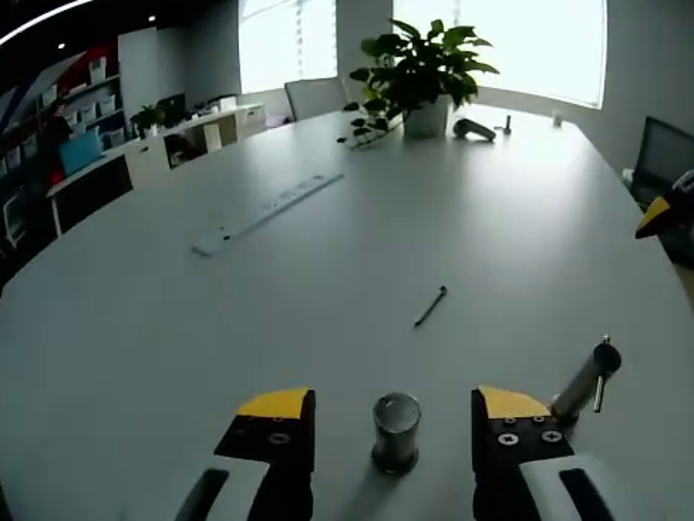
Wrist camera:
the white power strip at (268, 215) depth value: 42.2 centimeters.
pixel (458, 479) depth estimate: 12.8 centimeters.
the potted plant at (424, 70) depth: 67.1 centimeters.
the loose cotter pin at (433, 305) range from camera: 24.5 centimeters.
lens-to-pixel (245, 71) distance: 334.7 centimeters.
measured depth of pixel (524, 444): 6.4 centimeters.
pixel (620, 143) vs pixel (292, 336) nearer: Pixel (292, 336).
